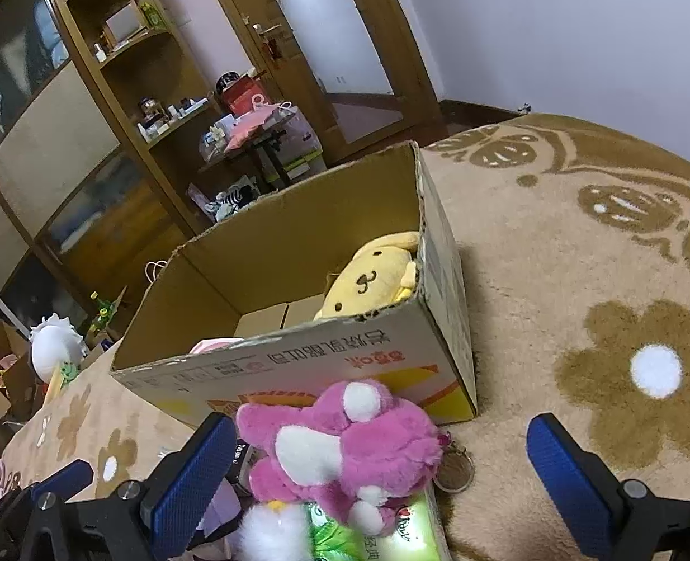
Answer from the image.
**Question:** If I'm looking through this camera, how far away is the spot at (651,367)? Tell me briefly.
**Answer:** Somewhere near 13.9 centimetres.

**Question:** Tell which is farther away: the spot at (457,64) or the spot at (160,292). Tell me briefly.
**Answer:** Looks like the spot at (457,64).

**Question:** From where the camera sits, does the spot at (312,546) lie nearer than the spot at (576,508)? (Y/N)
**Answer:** N.

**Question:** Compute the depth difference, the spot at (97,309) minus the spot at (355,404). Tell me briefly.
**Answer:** 125.3 centimetres behind.

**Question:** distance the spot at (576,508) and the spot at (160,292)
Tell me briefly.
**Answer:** Close to 32.3 centimetres.

